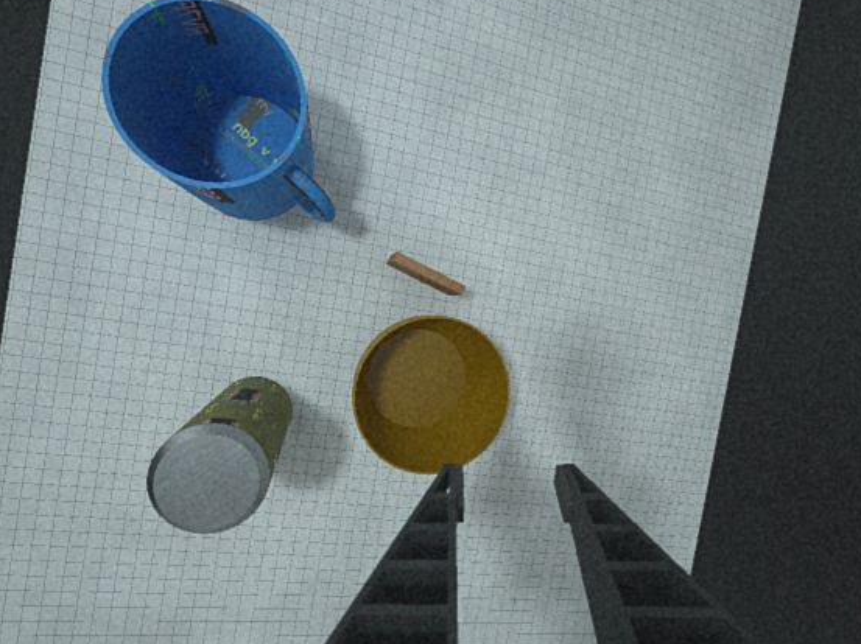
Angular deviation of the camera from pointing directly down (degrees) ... 12°
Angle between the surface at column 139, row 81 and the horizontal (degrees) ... 90°
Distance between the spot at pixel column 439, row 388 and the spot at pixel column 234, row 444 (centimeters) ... 18.0 centimeters
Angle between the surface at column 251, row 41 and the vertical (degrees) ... 0°
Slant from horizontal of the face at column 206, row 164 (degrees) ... 0°
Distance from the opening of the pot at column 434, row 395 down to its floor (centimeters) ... 6.2 centimeters
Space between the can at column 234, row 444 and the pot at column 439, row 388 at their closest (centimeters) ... 4.3 centimeters
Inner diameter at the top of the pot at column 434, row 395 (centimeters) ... 10.3 centimeters
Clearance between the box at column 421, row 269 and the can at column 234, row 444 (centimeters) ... 12.0 centimeters
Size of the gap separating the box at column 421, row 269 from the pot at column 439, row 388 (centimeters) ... 1.9 centimeters
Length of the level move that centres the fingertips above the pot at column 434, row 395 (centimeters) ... 0.9 centimeters
